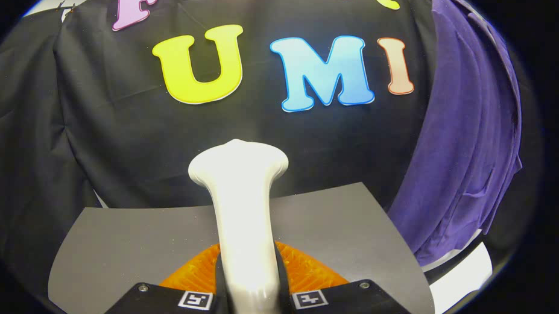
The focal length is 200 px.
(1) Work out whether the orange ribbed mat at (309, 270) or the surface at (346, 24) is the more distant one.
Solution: Looks like the surface at (346, 24).
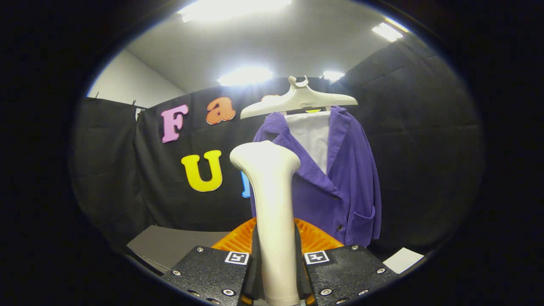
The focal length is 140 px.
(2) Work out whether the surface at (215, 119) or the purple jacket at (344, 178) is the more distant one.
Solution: Looks like the surface at (215, 119).
